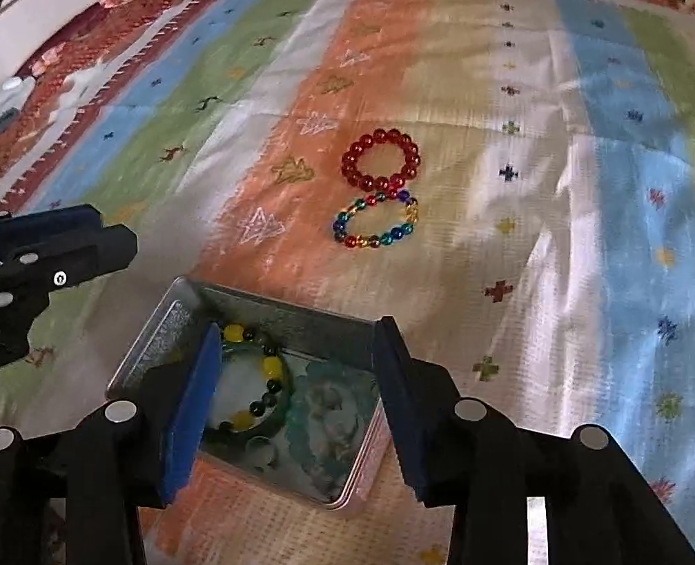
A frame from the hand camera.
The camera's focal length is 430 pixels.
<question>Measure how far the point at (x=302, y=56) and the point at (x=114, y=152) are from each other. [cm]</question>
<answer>Roughly 26.2 cm.</answer>
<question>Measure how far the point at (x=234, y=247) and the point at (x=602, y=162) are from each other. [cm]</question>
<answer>Roughly 32.3 cm.</answer>
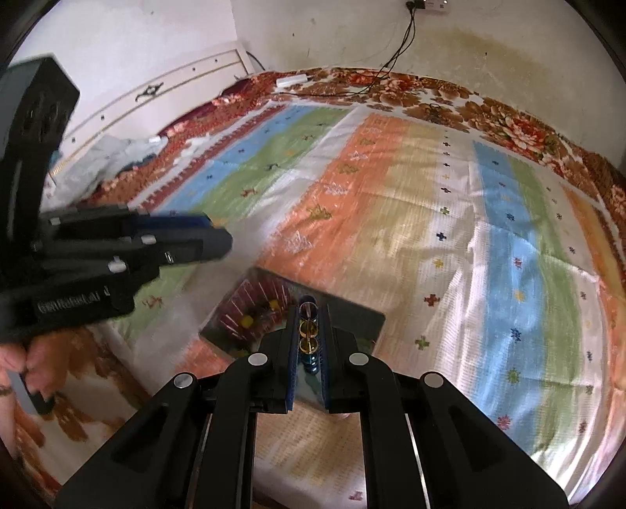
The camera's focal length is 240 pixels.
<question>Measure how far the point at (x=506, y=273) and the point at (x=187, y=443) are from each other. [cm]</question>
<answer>Roughly 38.1 cm.</answer>
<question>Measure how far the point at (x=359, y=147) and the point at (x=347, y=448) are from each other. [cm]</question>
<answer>Roughly 53.6 cm.</answer>
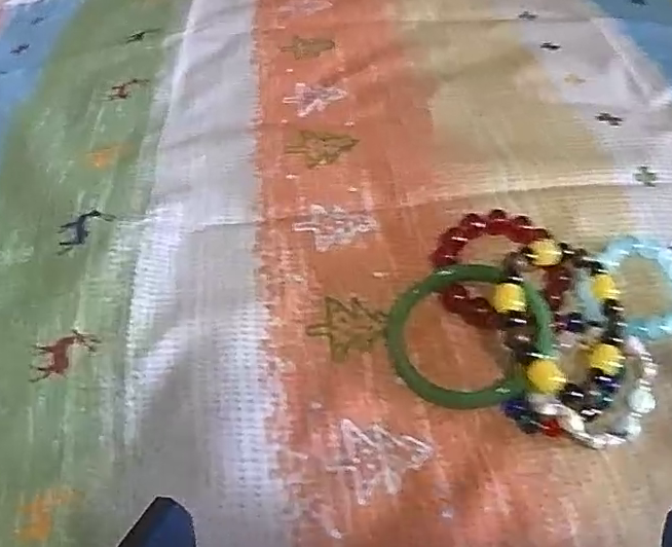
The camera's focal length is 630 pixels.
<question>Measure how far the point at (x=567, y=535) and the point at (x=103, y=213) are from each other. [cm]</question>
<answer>Roughly 29.3 cm.</answer>
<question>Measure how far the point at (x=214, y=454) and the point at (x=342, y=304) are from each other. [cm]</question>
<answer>Roughly 9.5 cm.</answer>
